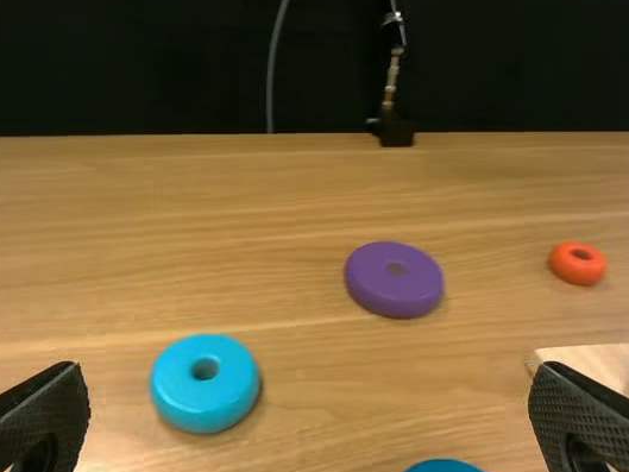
The z-distance from the camera to the surface at (56,406) is 3in.
The surface at (131,177) is at a depth of 19in.
The vector from the surface at (541,95) to the surface at (348,419) has a length of 24in.
Comparing the surface at (102,206) and the surface at (348,419), the smaller distance from the camera belongs to the surface at (348,419).
In this image, the depth of the surface at (463,263) is roughly 16in.
From the viewpoint of this photo, the surface at (541,95) is 27in away.
